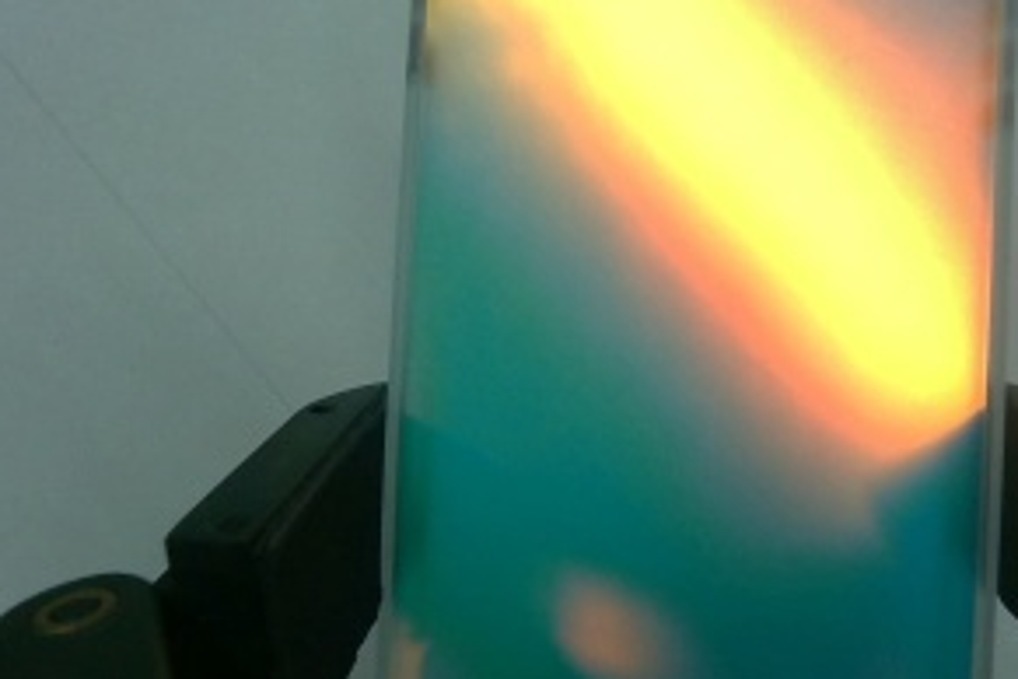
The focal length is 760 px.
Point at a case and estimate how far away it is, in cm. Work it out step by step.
Location: (697, 376)
Endpoints: (393, 381), (998, 401)
Size in the image = sqrt((998 - 393)^2 + (401 - 381)^2) = 605 px
Actual size: about 6.3 cm
Depth = focal length * actual size / size in the image = 760 * 6.3 / 605 = 7.9 cm
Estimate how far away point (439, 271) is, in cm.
7.9
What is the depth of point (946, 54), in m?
0.08
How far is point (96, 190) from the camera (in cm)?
17.1
